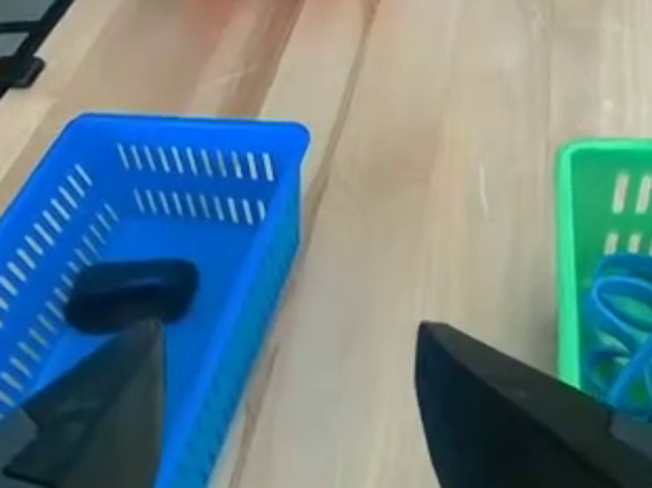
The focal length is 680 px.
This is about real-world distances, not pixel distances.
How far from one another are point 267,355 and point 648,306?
13.0 cm

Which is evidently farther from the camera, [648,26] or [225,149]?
[648,26]

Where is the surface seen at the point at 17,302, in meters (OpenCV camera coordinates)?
(-0.124, 0.024, 0.259)

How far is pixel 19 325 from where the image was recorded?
0.260 m

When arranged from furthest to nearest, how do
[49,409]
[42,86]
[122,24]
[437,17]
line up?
[122,24] → [42,86] → [437,17] → [49,409]

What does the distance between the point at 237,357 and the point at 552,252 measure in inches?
5.08

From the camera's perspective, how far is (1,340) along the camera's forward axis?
25.2 cm

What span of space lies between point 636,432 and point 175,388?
0.207 m

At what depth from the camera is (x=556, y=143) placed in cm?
31.0

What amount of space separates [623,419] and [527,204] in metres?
0.220

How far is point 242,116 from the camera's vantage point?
1.176 ft

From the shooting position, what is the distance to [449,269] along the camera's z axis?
277mm

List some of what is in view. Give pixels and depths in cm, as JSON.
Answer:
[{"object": "blue basket", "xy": [11, 346], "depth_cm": 25.6}, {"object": "green basket", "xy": [609, 187], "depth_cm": 23.6}]

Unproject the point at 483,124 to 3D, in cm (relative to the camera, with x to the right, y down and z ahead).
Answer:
(7.1, -5.5, 32.6)

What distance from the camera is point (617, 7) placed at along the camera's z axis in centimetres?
36.3

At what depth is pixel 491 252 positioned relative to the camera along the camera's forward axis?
11.00 inches

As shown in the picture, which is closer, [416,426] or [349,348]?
[416,426]

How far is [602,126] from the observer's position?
1.024 ft
